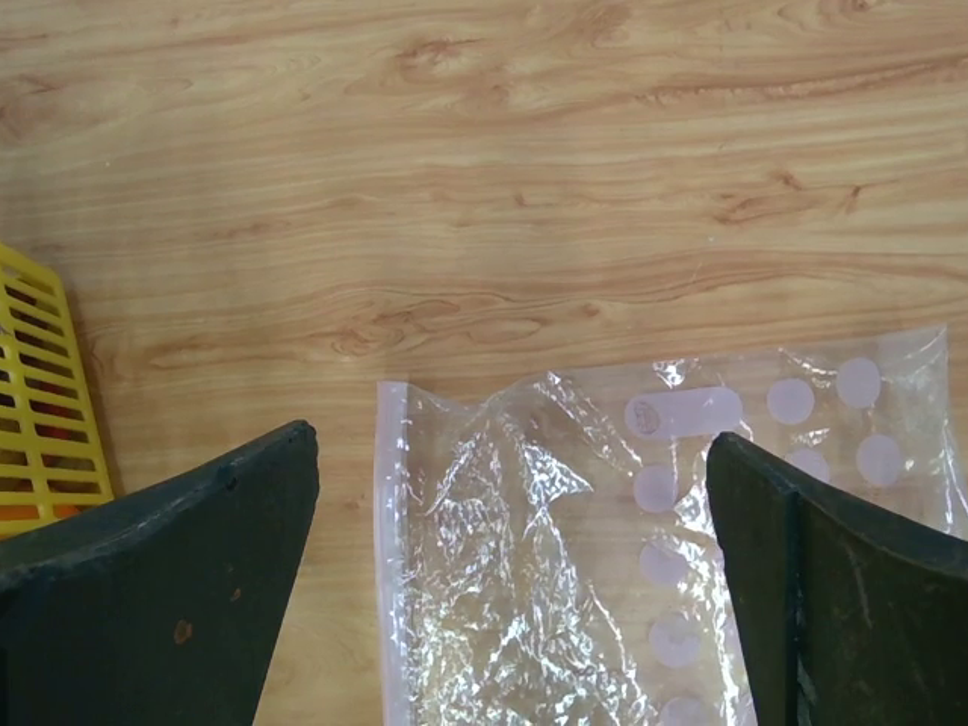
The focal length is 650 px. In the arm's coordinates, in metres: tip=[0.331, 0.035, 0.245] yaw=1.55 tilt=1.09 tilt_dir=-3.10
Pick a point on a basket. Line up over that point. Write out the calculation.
Basket: at (27, 427)
Where the gripper would land: (576, 472)
Offset right in the picture ≈ -0.283 m
Offset up in the picture ≈ 0.021 m
Picture right, in the arm's axes = (cos(yaw), sin(yaw)) = (cos(1.55), sin(1.55)) = (0.021, 1.000)
Picture up, in the arm's axes = (-sin(yaw), cos(yaw)) = (-1.000, 0.021)
Move = offset right * picture right + offset up * picture up = -0.283 * (0.021, 1.000) + 0.021 * (-1.000, 0.021) = (-0.027, -0.283) m
Target = tip + move = (0.331, 0.035) + (-0.027, -0.283) = (0.304, -0.248) m
Distance to move = sqrt((-0.027)^2 + (-0.283)^2) = 0.284 m
Lined up already (within 0.02 m)? 0.284 >= 0.02, so no
